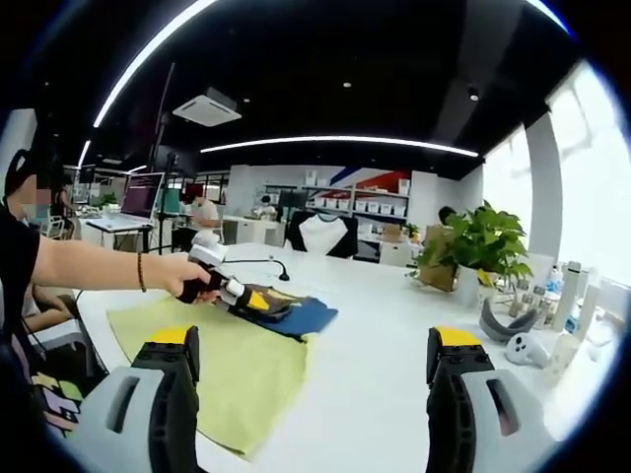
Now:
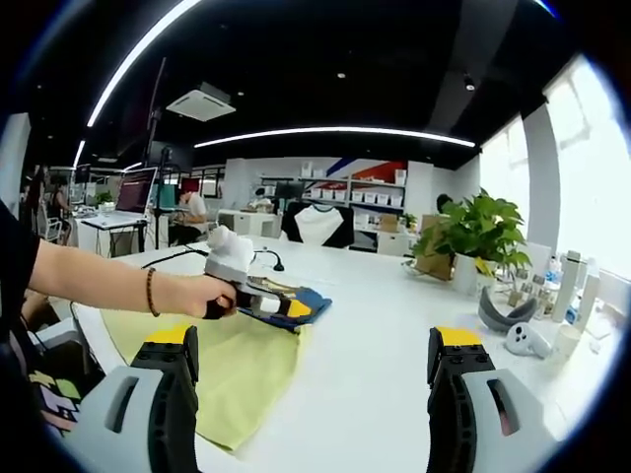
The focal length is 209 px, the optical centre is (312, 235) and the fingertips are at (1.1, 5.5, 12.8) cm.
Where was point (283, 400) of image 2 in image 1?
[292, 406]
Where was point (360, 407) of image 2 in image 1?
[365, 413]
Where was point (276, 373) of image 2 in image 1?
[285, 380]
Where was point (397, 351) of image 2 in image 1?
[401, 360]
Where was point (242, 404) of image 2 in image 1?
[252, 409]
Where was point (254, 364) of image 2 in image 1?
[262, 370]
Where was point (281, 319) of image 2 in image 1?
[287, 328]
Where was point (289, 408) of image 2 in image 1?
[298, 413]
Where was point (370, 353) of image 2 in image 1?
[375, 362]
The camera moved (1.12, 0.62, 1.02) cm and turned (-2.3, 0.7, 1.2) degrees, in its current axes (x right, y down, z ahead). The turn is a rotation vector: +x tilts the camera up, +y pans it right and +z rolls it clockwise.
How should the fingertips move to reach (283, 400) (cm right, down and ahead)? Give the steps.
Same point in image 1: (292, 406)
Lens distortion: too large to triangulate
Depth by eye ≈ 18.3 cm
Right of the camera ≈ -3.4 cm
Down from the camera ≈ 19.0 cm
From the fingertips = (right, down, depth) − fingertips = (-3.4, 19.0, 18.3) − (1.1, 5.5, 12.8) = (-4.5, 13.5, 5.5) cm
Between the fingers? no
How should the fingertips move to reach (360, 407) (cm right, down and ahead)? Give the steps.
Same point in image 1: (365, 413)
Lens distortion: too large to triangulate
Depth by eye ≈ 17.7 cm
Right of the camera ≈ 5.6 cm
Down from the camera ≈ 20.1 cm
From the fingertips = (right, down, depth) − fingertips = (5.6, 20.1, 17.7) − (1.1, 5.5, 12.8) = (4.5, 14.6, 4.9) cm
Between the fingers? no
